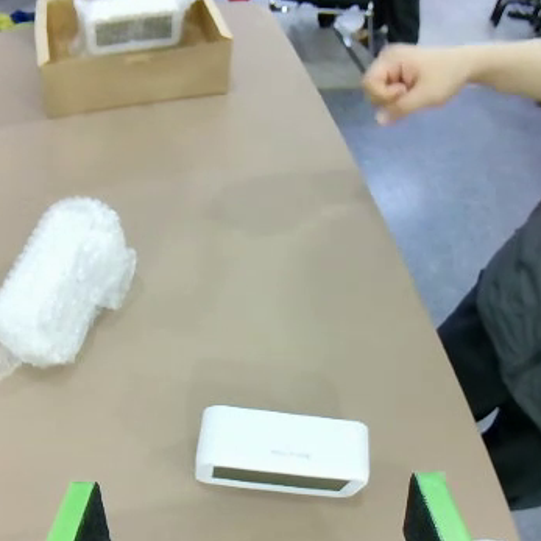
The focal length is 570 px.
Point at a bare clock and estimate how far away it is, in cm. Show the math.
Location: (281, 451)
Opposite edges: (198, 443), (369, 462)
Span in the image = sqrt((369 - 198)^2 + (462 - 443)^2) = 172 px
Physical span: about 13.3 cm
Depth = focal length * physical span / span in the image = 570 * 13.3 / 172 = 44.1 cm
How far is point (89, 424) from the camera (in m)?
0.491
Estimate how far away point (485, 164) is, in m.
2.086
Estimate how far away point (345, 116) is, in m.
2.093
